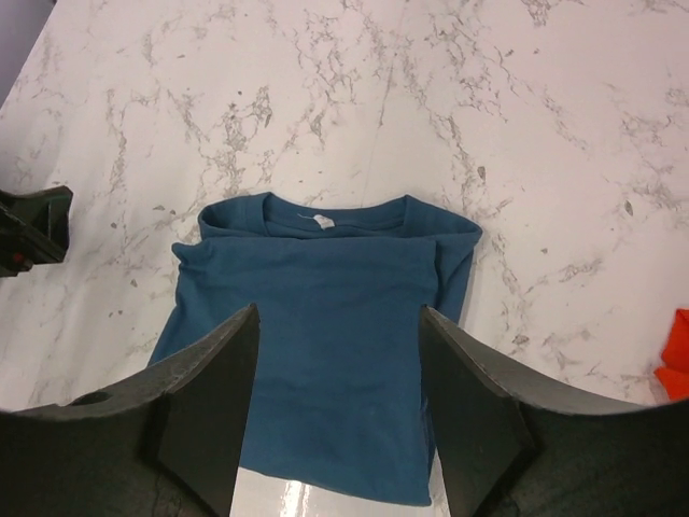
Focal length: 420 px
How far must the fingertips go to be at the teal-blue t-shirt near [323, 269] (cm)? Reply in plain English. Straight-line range from the fingertips to the teal-blue t-shirt: 24.1 cm.
